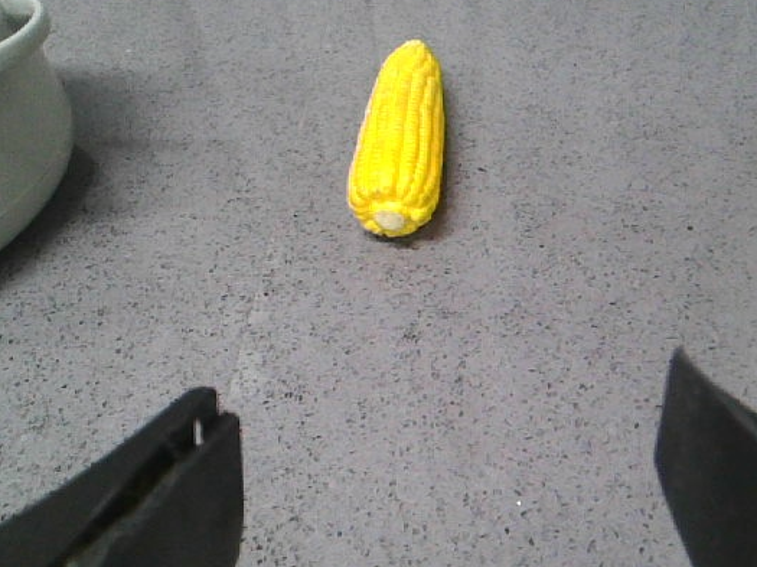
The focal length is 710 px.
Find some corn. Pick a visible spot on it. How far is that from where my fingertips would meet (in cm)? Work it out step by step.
Where the fingertips would meet: at (448, 433), depth ~ 11.7 cm
Corn: at (395, 172), depth ~ 37.9 cm
Ahead = object depth - fingertip depth = 37.9 - 11.7 = 26.2 cm
Right of the fingertips ~ -2.2 cm
Down from the fingertips ~ -6.7 cm
Total distance = sqrt(ahead**2 + right**2 + down**2) = sqrt(26.2**2 + (-2.2)**2 + (-6.7)**2) = 27.1 cm
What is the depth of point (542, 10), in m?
0.585
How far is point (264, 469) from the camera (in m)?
0.308
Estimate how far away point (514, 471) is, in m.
0.300
